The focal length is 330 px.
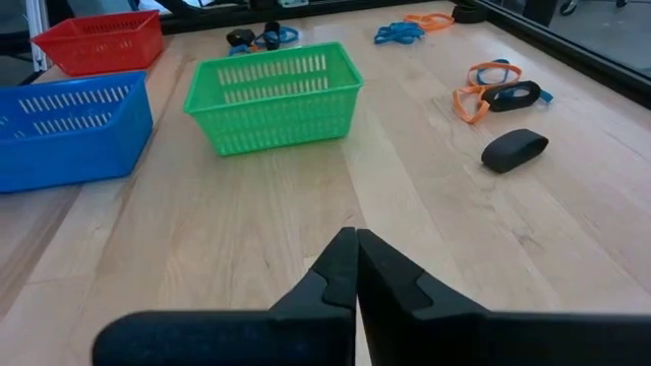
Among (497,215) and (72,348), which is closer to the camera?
(72,348)

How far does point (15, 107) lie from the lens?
1.091ft

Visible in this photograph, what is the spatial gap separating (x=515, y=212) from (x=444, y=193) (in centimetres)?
5.0

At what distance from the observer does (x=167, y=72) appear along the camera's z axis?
47.9cm

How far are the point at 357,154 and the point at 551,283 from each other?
173 millimetres

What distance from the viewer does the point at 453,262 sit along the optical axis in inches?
8.18

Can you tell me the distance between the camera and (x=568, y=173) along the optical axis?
0.260 m

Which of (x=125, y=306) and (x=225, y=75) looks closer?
(x=125, y=306)

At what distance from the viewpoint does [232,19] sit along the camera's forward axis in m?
0.624

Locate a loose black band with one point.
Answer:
(514,148)

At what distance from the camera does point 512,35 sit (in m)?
0.486

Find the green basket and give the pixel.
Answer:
(276, 97)

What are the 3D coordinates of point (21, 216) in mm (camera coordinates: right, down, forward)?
(-253, 25, 270)

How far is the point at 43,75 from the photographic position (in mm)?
503

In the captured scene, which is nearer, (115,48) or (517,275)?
(517,275)

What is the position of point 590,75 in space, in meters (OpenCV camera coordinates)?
(0.301, -0.125, 0.371)

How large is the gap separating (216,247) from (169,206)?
0.217 ft

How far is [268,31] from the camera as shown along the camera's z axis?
542mm

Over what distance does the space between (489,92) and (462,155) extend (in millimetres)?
100
